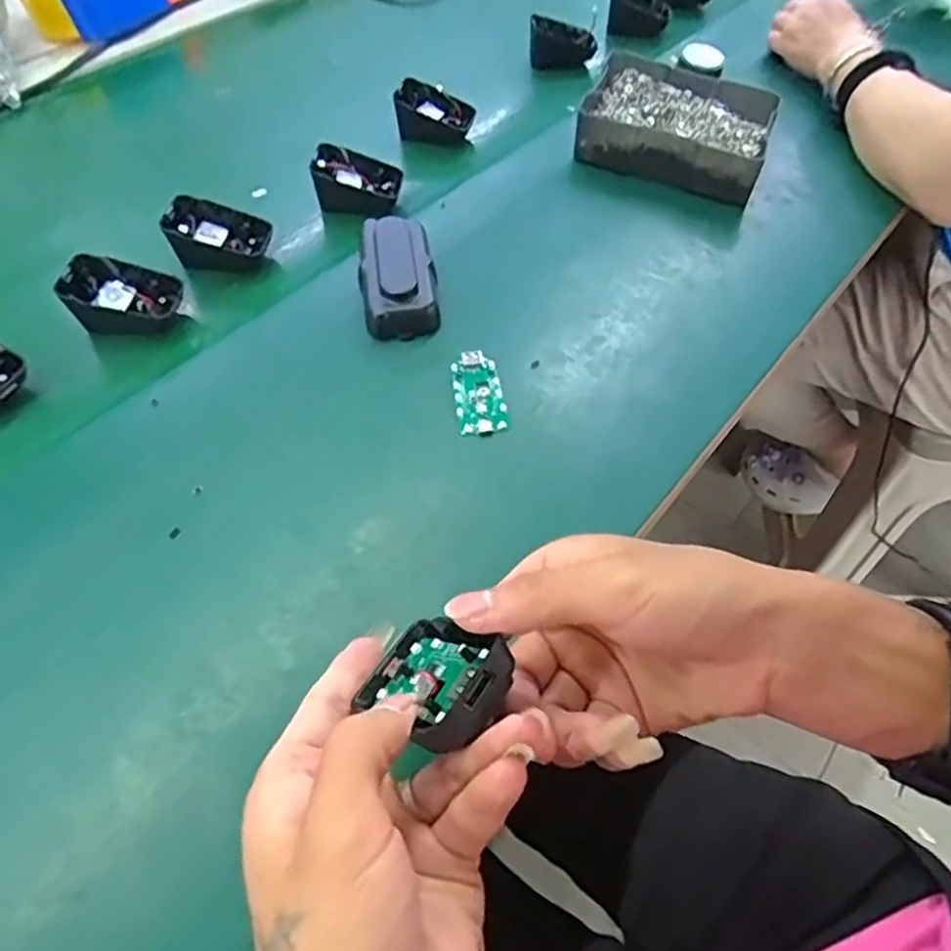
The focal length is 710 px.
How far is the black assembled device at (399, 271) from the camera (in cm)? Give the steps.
Opposite edges: (389, 215), (406, 340)
Real size ~ 8.9 cm
Apparent size = sqrt((406 - 389)**2 + (340 - 215)**2) = 126 px
Depth = focal length * real size / apparent size = 710 * 8.9 / 126 = 50.2 cm
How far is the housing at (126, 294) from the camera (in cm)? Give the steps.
Opposite edges: (55, 283), (178, 316)
Real size ~ 8.6 cm
Apparent size = sqrt((178 - 55)**2 + (316 - 283)**2) = 127 px
Depth = focal length * real size / apparent size = 710 * 8.6 / 127 = 48.1 cm
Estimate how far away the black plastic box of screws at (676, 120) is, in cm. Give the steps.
Opposite edges: (581, 102), (765, 152)
Real size ~ 16.9 cm
Apparent size = sqrt((765 - 581)**2 + (152 - 102)**2) = 191 px
Depth = focal length * real size / apparent size = 710 * 16.9 / 191 = 62.8 cm
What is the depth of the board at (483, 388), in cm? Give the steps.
Opposite edges: (469, 351), (485, 436)
Real size ~ 5.6 cm
Apparent size = sqrt((485 - 469)**2 + (436 - 351)**2) = 86 px
Depth = focal length * real size / apparent size = 710 * 5.6 / 86 = 46.2 cm
